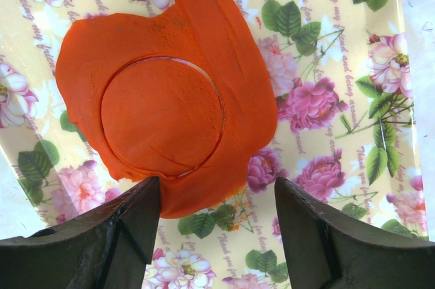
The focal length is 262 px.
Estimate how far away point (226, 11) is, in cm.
13.1
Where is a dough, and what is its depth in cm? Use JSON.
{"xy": [167, 102], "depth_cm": 13.7}
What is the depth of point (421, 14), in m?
0.148
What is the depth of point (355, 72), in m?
0.148
